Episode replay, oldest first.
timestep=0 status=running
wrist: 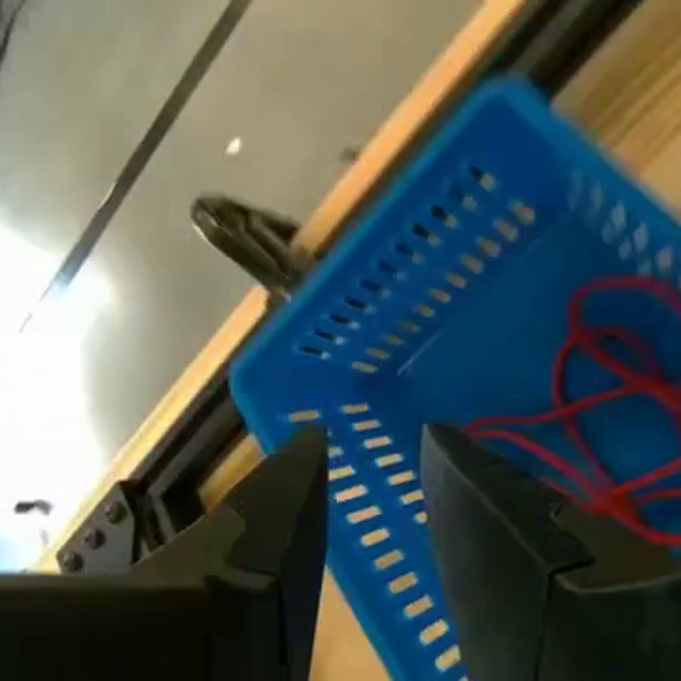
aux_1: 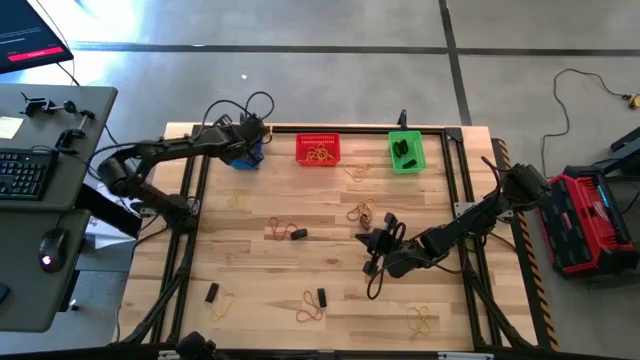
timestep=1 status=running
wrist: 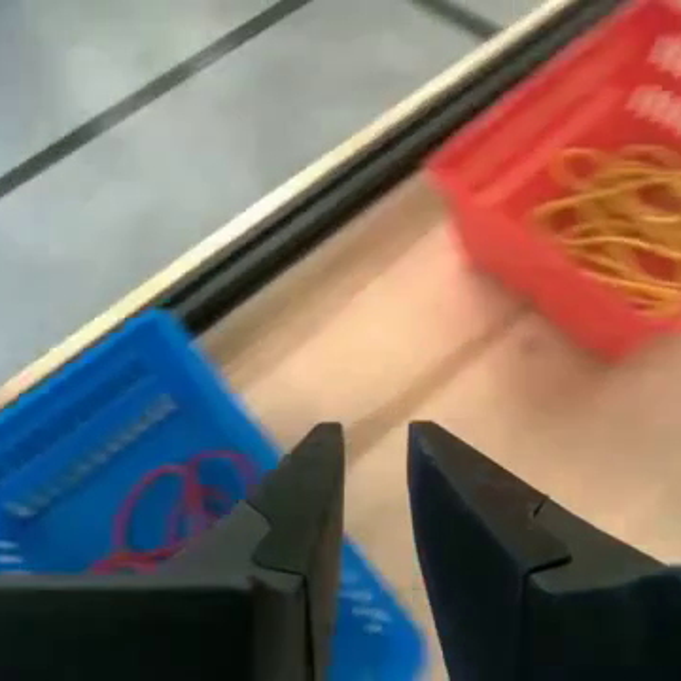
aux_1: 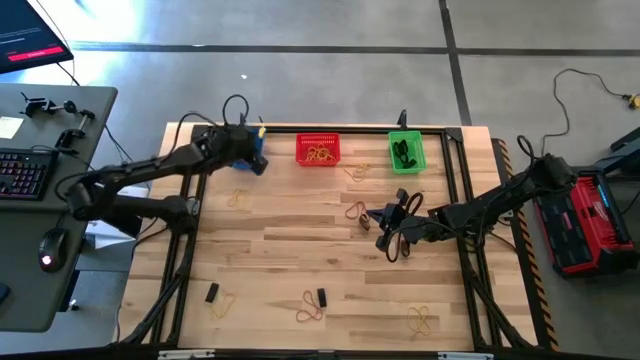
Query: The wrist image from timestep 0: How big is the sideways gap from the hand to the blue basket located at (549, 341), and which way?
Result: Right 5.6 centimeters
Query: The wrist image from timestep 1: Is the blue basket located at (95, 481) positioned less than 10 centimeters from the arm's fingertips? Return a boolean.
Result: False
